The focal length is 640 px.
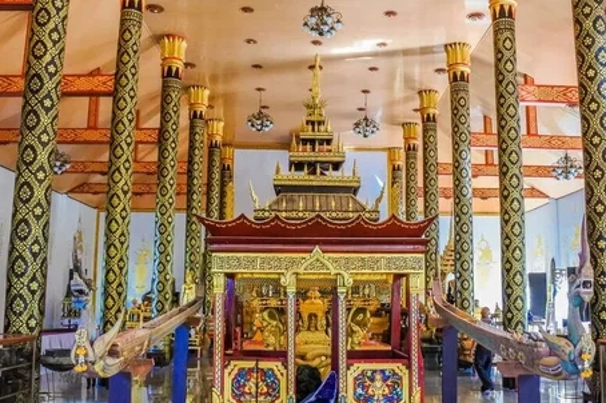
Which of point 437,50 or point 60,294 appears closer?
point 437,50

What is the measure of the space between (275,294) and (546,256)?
17581mm

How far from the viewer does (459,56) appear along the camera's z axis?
12.9 metres

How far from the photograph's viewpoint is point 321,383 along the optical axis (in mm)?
5210

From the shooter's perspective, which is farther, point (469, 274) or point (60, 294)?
point (60, 294)

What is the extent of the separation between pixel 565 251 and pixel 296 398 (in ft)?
59.9

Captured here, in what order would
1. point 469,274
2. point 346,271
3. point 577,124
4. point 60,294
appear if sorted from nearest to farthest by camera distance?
1. point 346,271
2. point 469,274
3. point 577,124
4. point 60,294

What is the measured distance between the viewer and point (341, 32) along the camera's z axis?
40.6ft

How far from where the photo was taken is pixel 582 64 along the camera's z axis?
7.16 meters

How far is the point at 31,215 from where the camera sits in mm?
6650

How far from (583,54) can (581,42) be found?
153 mm

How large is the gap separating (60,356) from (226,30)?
7309 mm

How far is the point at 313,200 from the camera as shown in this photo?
5.67m

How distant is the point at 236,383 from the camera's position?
4.71 metres

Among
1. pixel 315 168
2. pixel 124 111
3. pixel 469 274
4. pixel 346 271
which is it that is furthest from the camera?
pixel 469 274

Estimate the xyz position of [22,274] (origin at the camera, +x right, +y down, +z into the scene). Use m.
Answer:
(-2.86, 0.74, 6.52)

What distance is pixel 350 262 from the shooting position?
469 centimetres

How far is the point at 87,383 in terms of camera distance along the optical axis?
9.35m

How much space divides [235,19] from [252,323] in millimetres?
6177

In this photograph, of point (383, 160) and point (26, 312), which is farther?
point (383, 160)

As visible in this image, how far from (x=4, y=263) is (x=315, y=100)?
474 inches

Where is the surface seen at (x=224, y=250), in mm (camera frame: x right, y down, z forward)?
(-571, 357, 4676)

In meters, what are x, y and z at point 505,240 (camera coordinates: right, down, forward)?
(3.02, 0.59, 9.49)
